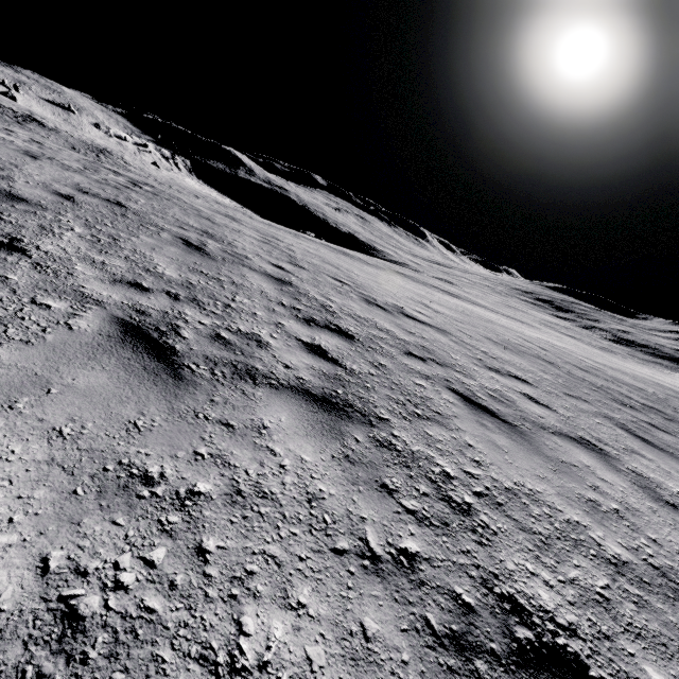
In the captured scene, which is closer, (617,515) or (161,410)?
(161,410)

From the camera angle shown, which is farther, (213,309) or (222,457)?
(213,309)

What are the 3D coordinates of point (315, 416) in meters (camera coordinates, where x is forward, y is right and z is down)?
(3.02, -0.21, 0.68)

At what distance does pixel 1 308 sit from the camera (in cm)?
271

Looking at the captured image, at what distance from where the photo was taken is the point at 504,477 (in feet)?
10.7

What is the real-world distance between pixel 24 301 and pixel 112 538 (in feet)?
8.10

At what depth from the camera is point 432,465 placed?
3.01 m

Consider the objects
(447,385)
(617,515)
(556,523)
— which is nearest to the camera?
(556,523)

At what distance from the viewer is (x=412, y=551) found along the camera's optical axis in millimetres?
2105

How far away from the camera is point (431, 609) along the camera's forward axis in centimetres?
181

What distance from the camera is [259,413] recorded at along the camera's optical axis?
2756 millimetres

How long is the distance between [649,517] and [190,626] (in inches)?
181

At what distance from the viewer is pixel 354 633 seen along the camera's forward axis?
1569 millimetres

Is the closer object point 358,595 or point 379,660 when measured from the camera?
point 379,660

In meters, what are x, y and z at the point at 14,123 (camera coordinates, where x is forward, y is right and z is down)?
(41.22, -39.48, -26.21)

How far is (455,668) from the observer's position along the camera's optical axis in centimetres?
160

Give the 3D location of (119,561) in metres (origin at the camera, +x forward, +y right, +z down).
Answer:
(1.47, -0.96, 0.97)

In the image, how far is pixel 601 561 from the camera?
268 centimetres

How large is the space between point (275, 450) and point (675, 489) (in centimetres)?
564

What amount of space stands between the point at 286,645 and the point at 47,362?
234 cm

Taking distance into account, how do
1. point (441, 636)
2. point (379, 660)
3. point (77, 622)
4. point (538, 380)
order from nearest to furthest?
point (77, 622) → point (379, 660) → point (441, 636) → point (538, 380)

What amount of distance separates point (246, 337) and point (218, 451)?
6.06 feet

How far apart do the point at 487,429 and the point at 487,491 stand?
1282mm
